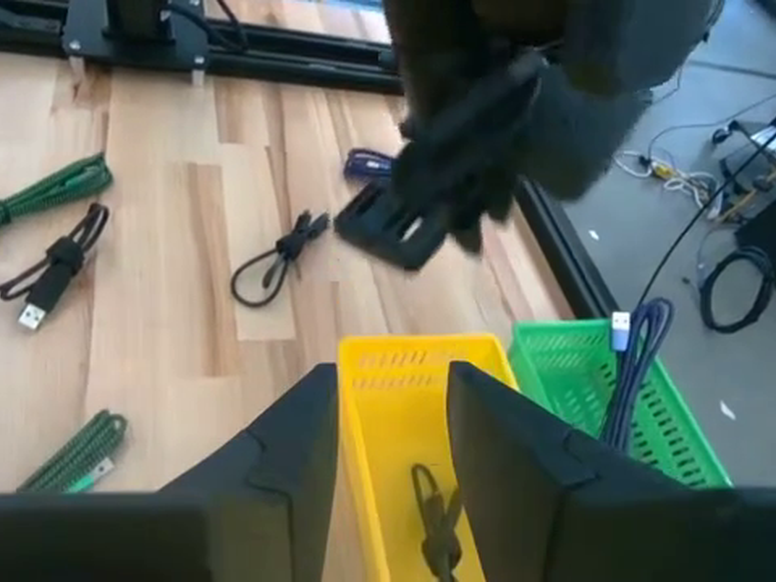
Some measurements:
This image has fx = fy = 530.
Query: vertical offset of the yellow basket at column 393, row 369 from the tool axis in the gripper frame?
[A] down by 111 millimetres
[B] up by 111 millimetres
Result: [A] down by 111 millimetres
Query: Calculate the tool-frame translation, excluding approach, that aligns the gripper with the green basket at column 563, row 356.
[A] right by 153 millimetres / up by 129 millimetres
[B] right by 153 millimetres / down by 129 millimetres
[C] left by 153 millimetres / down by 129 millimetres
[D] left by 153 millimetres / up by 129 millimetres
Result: [B] right by 153 millimetres / down by 129 millimetres
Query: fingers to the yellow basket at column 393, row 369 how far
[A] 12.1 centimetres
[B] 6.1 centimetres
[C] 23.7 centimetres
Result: [C] 23.7 centimetres
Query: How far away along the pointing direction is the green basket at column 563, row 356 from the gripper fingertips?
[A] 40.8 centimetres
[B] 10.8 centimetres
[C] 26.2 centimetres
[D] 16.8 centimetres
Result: [C] 26.2 centimetres
